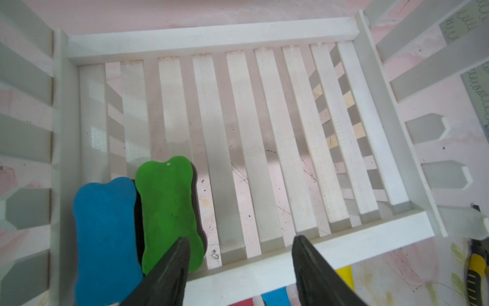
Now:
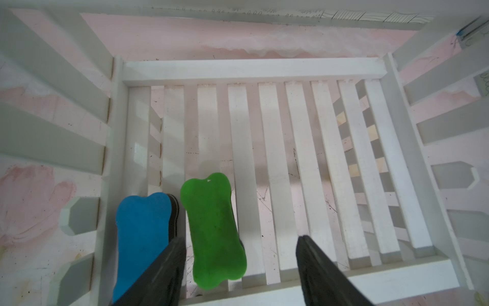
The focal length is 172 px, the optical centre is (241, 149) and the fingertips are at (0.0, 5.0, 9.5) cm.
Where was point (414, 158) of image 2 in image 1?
[389, 118]
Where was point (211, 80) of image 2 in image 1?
[172, 52]
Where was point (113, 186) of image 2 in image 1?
[68, 175]
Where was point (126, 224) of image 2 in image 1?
[85, 213]
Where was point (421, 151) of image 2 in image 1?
[395, 109]
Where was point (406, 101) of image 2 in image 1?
[379, 60]
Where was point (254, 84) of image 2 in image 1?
[221, 53]
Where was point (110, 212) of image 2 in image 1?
[66, 203]
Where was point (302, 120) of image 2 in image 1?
[275, 89]
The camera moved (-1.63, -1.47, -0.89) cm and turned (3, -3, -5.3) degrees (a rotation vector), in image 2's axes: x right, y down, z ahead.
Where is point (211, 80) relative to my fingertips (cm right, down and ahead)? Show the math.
Match in image 1: (172, 52)
Lens distortion: small
Corrected for the turn = (172, 52) rotated by (-3, 3, 5.3) degrees = (192, 60)
Disparity in y = 60 − 80 = -20 px
Pixels from centre = 60 − 149 = -89 px
Depth = (focal length × move down − pixels from centre × move ahead) ÷ disparity = (172 × (-1.47) − (-89) × (-0.89)) ÷ (-20) = (-252.84 − 79.21) ÷ (-20) = -332.05 ÷ (-20) = 16.6 cm
Right of the camera ≈ -2.9 cm
Down from the camera ≈ -6.2 cm
From the fingertips = (right, down, depth) − fingertips = (-2.9, -6.2, 16.6) − (0.0, 5.0, 9.5) = (-2.9, -11.2, 7.1) cm
Between the fingers? no
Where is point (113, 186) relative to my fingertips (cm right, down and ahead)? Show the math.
Match in image 1: (68, 175)
Lens distortion: small
Corrected for the turn = (68, 175) rotated by (-3, 3, 5.3) degrees = (82, 168)
Disparity in x = 82 − 113 = -31 px
Pixels from centre = 82 − 241 = -159 px
Depth = (focal length × move right − pixels from centre × move ahead) ÷ disparity = (172 × (-1.63) − (-159) × (-0.89)) ÷ (-31) = (-280.36 − 141.51) ÷ (-31) = -421.87 ÷ (-31) = 13.6 cm
Right of the camera = (x − centre x) × depth ÷ focal length = (113 − 241) × 13.6 ÷ 172 = -10.1 cm
Down from the camera = (y − centre y) × depth ÷ focal length = (186 − 149) × 13.6 ÷ 172 = 2.9 cm
From the fingertips = (right, down, depth) − fingertips = (-10.1, 2.9, 13.6) − (0.0, 5.0, 9.5) = (-10.1, -2.1, 4.1) cm
Between the fingers? no
